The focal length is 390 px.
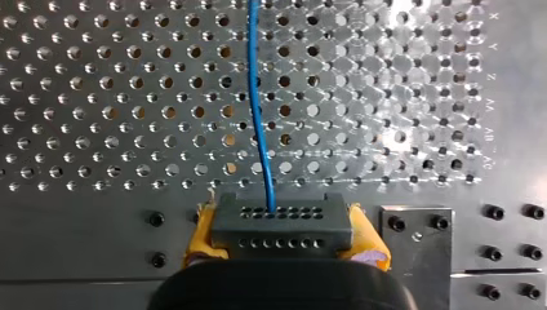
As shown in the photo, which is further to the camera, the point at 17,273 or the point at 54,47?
the point at 17,273

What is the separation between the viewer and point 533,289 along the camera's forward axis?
285 millimetres

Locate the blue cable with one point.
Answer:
[258, 116]

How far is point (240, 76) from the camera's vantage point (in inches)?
10.44

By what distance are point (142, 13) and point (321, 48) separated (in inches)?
4.78

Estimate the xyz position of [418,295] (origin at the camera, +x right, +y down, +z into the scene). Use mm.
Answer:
(104, 94, 284)

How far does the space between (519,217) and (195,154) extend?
23.7 centimetres

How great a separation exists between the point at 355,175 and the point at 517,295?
153mm

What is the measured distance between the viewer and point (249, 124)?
0.882 feet

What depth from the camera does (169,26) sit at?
259 millimetres

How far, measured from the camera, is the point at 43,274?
281mm

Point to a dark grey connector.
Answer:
(278, 217)

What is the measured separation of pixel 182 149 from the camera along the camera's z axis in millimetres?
271

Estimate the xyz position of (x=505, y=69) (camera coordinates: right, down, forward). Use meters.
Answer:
(0.158, -0.066, 0.268)

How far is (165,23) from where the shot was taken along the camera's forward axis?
0.261m

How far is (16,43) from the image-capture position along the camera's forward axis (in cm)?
25.9

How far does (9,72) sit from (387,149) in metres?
0.263
